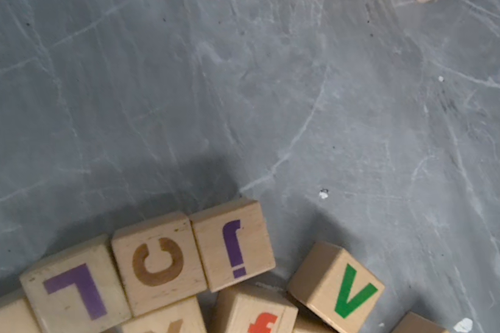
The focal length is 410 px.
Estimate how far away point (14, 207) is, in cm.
16.5
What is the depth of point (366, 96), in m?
0.21
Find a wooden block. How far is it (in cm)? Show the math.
Location: (333, 285)
Edge pixels: (303, 262), (370, 312)
Size in pixels = √((370 - 303)² + (312 - 262)²) = 84 px
Physical size ≈ 3.8 cm
Depth = focal length × physical size / size in pixels = 410 × 3.8 / 84 = 18.5 cm
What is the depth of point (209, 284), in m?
0.16
